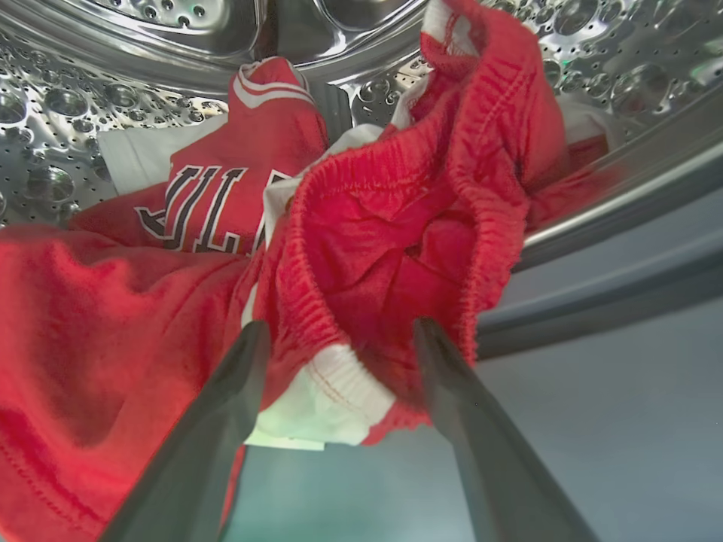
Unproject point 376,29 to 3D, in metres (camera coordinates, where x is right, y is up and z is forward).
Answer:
(0.011, 0.184, 0.276)

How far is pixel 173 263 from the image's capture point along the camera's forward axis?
0.415ft

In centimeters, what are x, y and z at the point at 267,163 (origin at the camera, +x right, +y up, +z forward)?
(-4.8, 5.5, 18.5)

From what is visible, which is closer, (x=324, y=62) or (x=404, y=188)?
(x=404, y=188)

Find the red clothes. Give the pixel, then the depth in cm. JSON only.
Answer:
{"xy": [382, 225], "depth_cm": 11.6}

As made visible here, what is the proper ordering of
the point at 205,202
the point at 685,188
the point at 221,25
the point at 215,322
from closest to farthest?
the point at 685,188 < the point at 215,322 < the point at 205,202 < the point at 221,25

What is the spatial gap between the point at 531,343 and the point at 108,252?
13.7cm

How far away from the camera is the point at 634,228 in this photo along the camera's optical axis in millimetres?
90

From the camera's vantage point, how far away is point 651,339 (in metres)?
0.085

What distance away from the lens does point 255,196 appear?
170 millimetres

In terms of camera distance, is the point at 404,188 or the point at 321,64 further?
the point at 321,64

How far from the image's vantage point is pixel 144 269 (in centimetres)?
11.8

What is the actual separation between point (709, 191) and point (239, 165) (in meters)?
0.180

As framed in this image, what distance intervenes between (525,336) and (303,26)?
0.281 meters

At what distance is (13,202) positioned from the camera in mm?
199

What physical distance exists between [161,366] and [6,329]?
0.044 m

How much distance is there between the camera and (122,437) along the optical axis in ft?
0.302

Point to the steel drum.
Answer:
(4, 98)

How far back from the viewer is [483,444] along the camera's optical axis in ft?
0.222
